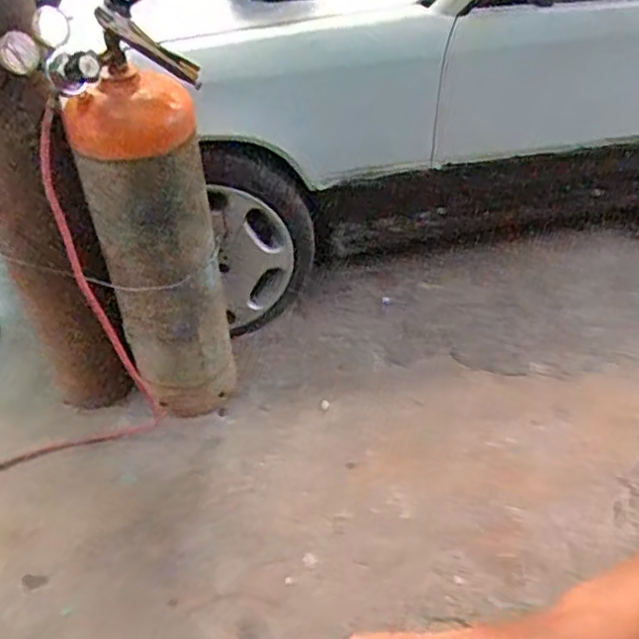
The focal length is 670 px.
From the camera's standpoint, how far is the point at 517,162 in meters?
1.951

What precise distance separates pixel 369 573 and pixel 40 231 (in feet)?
3.464

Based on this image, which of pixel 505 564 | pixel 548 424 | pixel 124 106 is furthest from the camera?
pixel 548 424

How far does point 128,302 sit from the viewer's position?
1.605 metres

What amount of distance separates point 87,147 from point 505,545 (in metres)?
1.281

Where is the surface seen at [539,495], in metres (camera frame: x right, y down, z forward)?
(0.547, 0.437, 1.663)

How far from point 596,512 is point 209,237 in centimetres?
115.9

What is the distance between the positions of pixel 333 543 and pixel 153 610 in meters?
0.434

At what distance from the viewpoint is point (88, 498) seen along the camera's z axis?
1721 millimetres

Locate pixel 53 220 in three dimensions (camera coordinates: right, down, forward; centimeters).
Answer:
(-55.9, -20.9, 142.3)

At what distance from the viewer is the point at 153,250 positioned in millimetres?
1575

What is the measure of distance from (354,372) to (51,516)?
0.872 metres

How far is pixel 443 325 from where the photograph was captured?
2070mm

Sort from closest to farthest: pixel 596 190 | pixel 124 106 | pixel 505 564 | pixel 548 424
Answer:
pixel 124 106
pixel 505 564
pixel 548 424
pixel 596 190

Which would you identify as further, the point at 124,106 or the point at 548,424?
the point at 548,424

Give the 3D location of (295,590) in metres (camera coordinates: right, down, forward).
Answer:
(-0.055, 0.618, 1.530)

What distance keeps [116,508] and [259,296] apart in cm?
73.6

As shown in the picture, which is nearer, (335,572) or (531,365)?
(335,572)

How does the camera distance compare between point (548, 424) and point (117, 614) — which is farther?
point (548, 424)

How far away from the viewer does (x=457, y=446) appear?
175.7 centimetres

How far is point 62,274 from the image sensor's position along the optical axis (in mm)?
1522

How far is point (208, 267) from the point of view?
5.566ft

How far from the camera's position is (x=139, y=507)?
5.638 feet
